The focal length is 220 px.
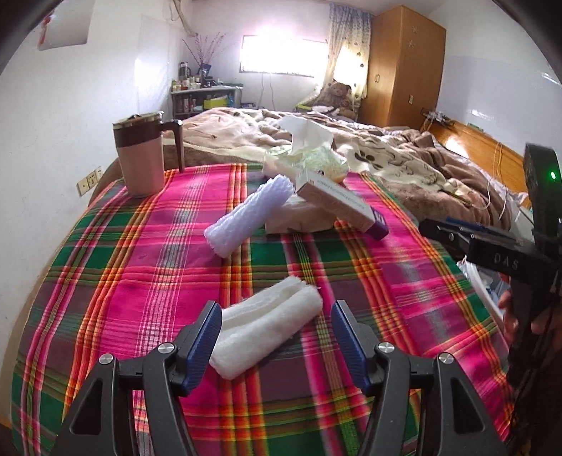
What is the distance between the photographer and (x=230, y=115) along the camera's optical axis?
1.226 metres

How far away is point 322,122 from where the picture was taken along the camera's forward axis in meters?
1.316

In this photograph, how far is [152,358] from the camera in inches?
2.43

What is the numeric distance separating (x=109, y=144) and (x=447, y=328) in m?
1.727

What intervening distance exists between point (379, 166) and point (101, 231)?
85.0 cm

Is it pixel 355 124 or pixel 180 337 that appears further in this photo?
pixel 355 124

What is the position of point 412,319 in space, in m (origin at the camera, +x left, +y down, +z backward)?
(-0.131, 0.087, -0.175)

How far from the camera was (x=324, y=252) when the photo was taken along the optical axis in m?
0.243

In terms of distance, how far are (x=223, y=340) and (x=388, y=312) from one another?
0.153 m

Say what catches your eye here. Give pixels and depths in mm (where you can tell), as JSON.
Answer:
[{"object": "pink mug", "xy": [141, 158], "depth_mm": 274}, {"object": "white foam net sleeve", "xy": [250, 213]}, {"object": "folded white wad", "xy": [266, 336], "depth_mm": 138}, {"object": "beige packet", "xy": [298, 218], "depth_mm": 255}]

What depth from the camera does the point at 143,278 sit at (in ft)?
0.597

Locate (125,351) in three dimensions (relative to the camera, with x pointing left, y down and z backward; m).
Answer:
(0.126, 0.096, -0.122)

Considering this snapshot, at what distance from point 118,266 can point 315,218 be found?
23.5 cm

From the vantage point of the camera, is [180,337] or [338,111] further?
[338,111]

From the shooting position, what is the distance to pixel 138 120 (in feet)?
0.804

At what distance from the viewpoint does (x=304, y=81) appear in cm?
217.0

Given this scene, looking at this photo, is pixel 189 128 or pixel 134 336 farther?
pixel 189 128

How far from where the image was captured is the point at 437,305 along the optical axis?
18.9 cm
